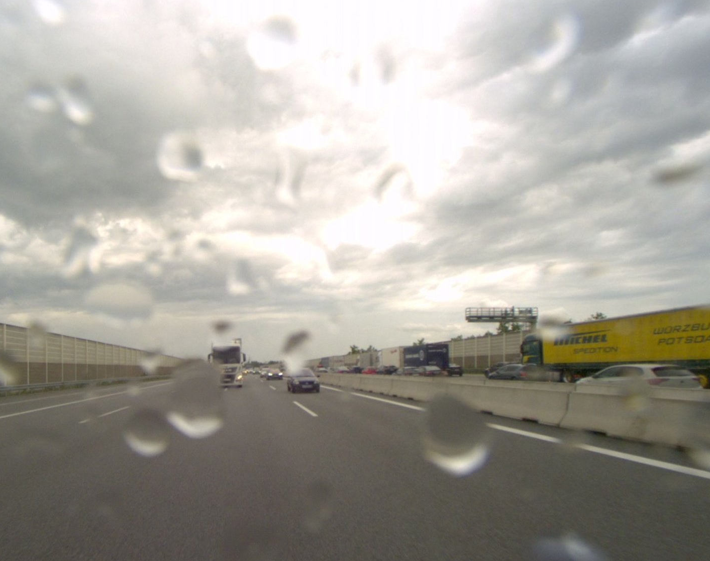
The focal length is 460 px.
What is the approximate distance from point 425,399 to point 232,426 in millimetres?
8711

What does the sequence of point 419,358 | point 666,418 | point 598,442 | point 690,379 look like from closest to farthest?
point 666,418
point 598,442
point 690,379
point 419,358

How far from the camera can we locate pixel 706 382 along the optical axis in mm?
17065

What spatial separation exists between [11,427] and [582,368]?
3303 centimetres

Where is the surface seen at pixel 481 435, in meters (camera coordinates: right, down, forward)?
(2.65, 3.42, 10.50)

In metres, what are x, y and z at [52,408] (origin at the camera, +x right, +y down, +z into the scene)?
(-13.55, 5.51, 17.47)

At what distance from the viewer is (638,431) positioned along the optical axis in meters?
9.30

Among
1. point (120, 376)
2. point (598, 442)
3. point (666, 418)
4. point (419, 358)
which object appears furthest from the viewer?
point (120, 376)

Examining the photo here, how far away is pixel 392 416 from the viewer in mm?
14040

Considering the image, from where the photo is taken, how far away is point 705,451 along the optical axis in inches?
316

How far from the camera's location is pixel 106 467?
21.9 ft

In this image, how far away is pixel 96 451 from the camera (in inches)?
315

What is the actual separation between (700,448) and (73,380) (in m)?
50.9

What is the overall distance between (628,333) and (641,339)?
91 centimetres

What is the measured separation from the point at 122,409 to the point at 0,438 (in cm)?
773

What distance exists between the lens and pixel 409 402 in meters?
18.9

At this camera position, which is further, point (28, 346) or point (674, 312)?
point (28, 346)

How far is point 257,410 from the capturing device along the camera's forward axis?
53.6 ft

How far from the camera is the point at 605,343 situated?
30.7m

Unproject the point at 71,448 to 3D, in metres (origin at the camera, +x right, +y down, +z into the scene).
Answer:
(-6.05, 3.48, 8.28)

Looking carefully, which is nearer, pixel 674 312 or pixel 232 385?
pixel 674 312

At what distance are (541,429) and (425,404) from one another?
6.41 m

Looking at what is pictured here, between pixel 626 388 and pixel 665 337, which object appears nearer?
pixel 626 388
